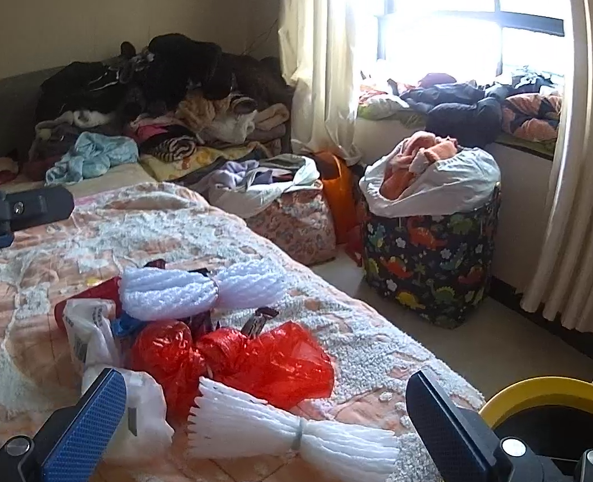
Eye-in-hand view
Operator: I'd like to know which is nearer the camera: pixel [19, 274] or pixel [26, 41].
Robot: pixel [19, 274]
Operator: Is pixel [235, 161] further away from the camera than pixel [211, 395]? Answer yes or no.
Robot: yes
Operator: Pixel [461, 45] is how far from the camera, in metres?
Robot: 1.79 meters
